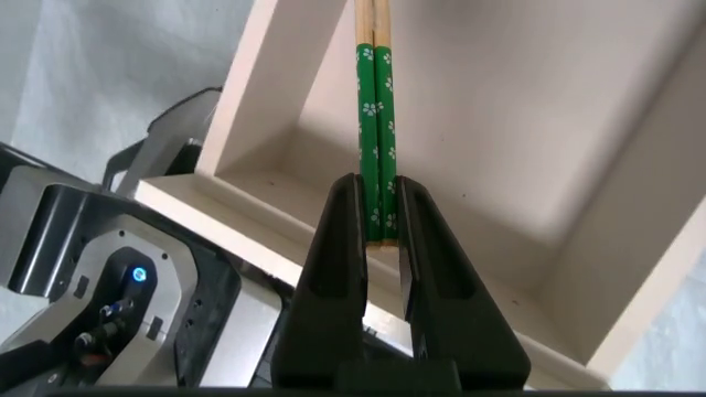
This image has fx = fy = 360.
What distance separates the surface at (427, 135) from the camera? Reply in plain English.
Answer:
Roughly 401 mm from the viewpoint.
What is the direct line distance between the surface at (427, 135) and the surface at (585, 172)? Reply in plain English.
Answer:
I'd say 169 mm.
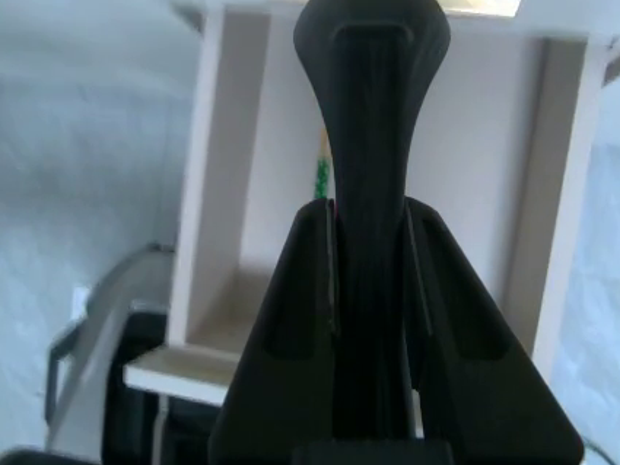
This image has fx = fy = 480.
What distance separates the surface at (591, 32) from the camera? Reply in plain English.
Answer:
Roughly 324 mm from the viewpoint.
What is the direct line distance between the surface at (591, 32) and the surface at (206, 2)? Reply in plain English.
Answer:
I'd say 276 mm.
